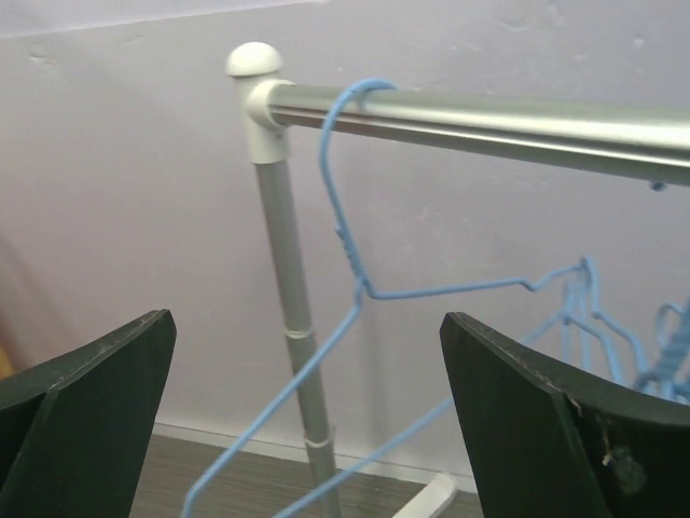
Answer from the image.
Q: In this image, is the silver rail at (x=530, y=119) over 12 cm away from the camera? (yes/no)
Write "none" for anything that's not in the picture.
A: Yes
